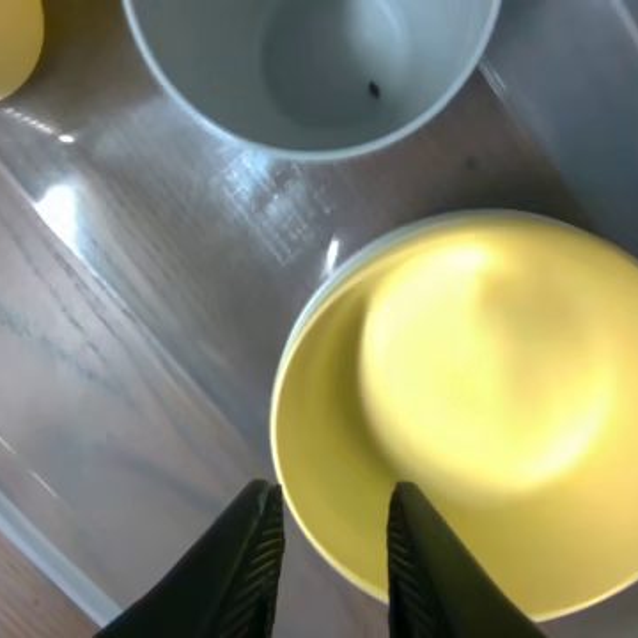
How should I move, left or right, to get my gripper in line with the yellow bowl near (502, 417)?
That's right.
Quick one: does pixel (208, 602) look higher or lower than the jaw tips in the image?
Pixel (208, 602) is lower in the image.
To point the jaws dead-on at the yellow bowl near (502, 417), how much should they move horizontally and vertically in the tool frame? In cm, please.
It's 6.4 cm to the right and 5.1 cm down in the gripper's frame.
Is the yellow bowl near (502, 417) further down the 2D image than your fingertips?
No.
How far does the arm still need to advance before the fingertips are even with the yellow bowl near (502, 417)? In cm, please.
About 10.6 cm, forward only.
